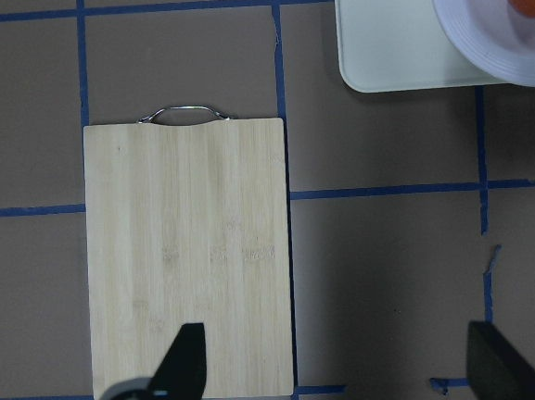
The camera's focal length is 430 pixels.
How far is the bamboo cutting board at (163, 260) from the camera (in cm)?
52.5
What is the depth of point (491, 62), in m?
0.436
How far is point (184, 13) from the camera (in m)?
0.526
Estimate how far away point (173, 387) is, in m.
0.112
